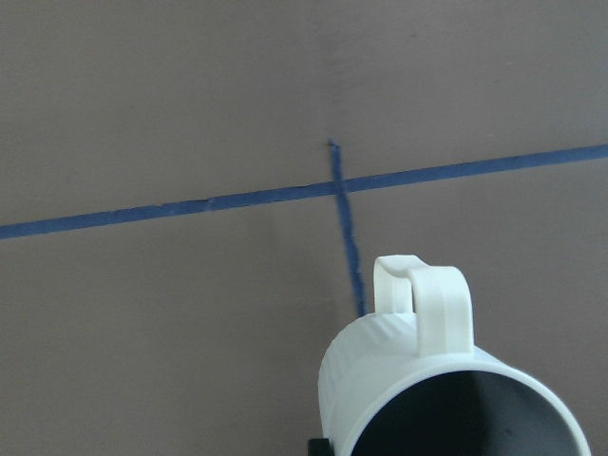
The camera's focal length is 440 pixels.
What depth does the camera see the point at 28,192 at? Round it. Tell me briefly.

Measured from the camera, the point at 28,192 is 27 cm away.

Depth reading at the point at 196,408? Round it. Tell me briefly.

The point at 196,408 appears at a camera distance of 27 cm.

Work out how far the point at 525,60 is from the camera's viewpoint. Round it. Tell me briefly.

Along the camera's viewing axis, the point at 525,60 is 28 cm out.

